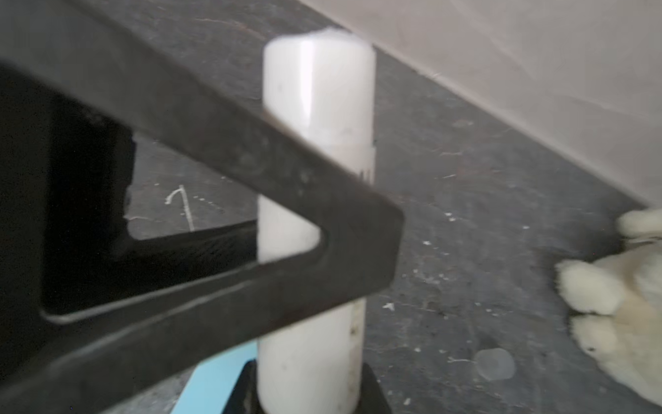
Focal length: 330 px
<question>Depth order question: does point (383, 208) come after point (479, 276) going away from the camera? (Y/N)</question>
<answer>N</answer>
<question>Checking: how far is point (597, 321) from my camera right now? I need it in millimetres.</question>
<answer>385 millimetres</answer>
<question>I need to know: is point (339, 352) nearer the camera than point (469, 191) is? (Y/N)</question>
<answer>Y</answer>
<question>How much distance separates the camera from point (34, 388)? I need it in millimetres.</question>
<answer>42 millimetres</answer>
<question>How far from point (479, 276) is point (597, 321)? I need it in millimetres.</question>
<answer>121 millimetres</answer>
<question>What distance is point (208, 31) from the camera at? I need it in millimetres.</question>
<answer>463 millimetres</answer>
